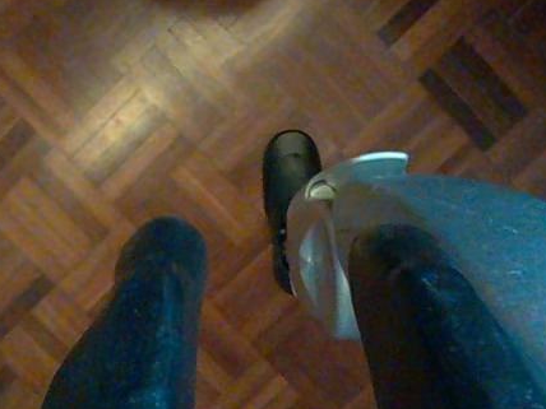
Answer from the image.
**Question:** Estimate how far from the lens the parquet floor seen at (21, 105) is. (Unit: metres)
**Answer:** approximately 0.616 m

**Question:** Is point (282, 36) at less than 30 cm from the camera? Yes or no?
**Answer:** no

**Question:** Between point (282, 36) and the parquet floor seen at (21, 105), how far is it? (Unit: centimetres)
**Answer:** approximately 33.1 cm

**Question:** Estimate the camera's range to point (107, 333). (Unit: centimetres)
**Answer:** approximately 6.2 cm

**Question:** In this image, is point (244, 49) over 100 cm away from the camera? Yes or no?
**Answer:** no

